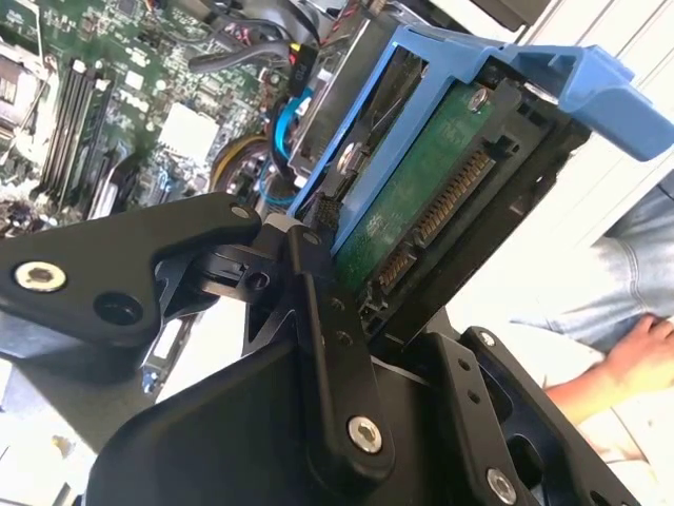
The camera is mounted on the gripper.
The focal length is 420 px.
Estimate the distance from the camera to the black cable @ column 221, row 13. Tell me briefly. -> The black cable @ column 221, row 13 sits about 33.7 cm away.
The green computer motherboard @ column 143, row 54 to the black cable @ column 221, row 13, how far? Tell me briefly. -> About 7.9 cm, straight-line.
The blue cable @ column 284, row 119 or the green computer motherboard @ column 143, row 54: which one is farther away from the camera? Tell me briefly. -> The green computer motherboard, by depth.
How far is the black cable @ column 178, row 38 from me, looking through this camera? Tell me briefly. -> Roughly 35.0 cm from the viewpoint.
